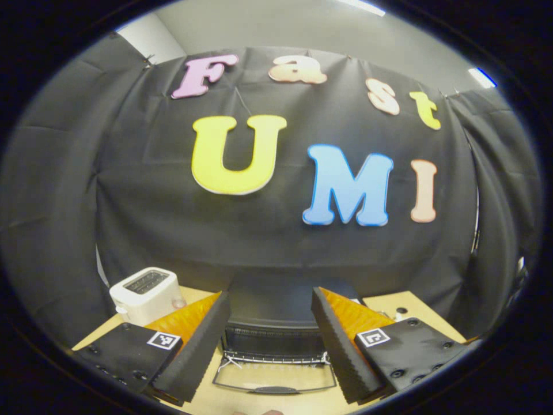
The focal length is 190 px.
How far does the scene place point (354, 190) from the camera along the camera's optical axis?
0.635 m

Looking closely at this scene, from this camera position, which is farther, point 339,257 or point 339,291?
point 339,257

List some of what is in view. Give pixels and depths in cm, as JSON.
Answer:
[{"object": "black electric oven", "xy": [275, 314], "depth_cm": 32.9}, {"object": "white toaster", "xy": [146, 294], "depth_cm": 34.1}]

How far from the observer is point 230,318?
0.299 metres

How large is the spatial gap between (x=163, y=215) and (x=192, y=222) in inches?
5.36

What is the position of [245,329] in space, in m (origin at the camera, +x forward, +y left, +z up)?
(0.280, 0.057, -0.268)

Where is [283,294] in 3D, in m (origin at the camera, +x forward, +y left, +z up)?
(0.416, -0.021, -0.247)

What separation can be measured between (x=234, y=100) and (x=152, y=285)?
31.75 inches

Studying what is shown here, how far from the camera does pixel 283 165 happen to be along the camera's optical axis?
0.630 meters

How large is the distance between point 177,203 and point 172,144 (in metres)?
0.273

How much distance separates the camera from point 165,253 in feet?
2.103

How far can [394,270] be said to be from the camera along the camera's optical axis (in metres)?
0.649

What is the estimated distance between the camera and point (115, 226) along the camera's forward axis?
62.5 cm

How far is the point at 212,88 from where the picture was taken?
0.613 metres

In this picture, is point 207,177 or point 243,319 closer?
point 243,319

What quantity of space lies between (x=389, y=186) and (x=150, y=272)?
941 mm

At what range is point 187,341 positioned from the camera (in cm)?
6.3
